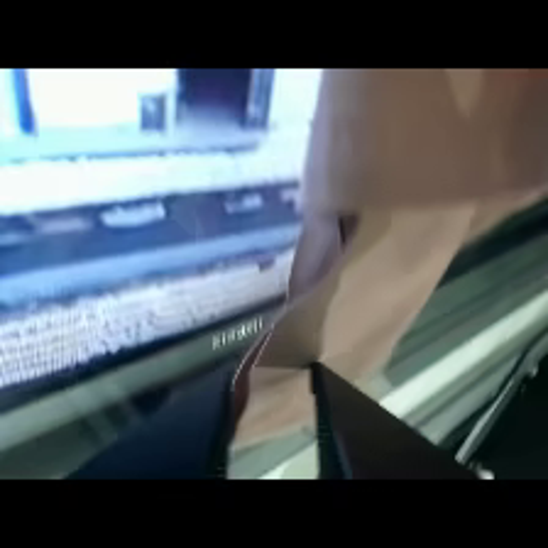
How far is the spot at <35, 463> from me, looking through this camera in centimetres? ~15.6 cm
